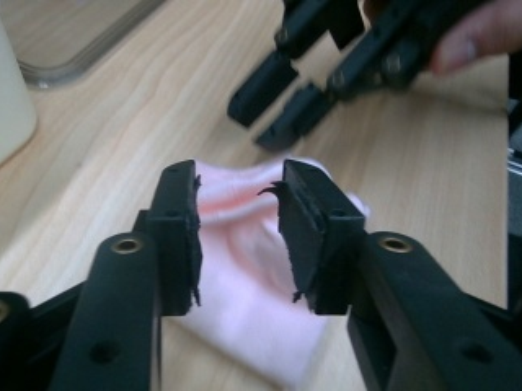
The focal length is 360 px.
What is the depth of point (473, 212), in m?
0.205
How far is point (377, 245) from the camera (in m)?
0.071
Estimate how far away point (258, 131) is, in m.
0.230
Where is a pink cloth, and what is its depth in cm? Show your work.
Position in the image: (252, 269)
Edges: (245, 364), (272, 161)
Size in the image = sqrt((272 - 245)^2 + (364 - 161)^2) = 205 px
True size: about 9.8 cm
Distance from the camera = focal length * true size / size in the image = 360 * 9.8 / 205 = 17.2 cm
